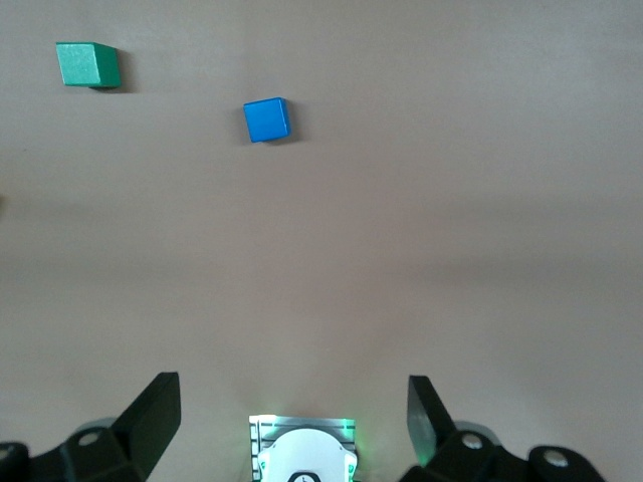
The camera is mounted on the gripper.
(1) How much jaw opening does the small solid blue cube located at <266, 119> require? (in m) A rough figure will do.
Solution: The physical width of the small solid blue cube located at <266, 119> comes out to 0.05 meters.
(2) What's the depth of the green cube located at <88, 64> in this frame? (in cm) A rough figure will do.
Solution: The green cube located at <88, 64> lies at roughly 48 centimeters from the camera.
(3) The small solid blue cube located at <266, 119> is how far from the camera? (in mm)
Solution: The small solid blue cube located at <266, 119> is at a depth of 500 millimeters.
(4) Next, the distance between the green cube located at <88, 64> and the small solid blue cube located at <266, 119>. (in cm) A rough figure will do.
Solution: The real-world distance between the green cube located at <88, 64> and the small solid blue cube located at <266, 119> is approximately 23 centimeters.
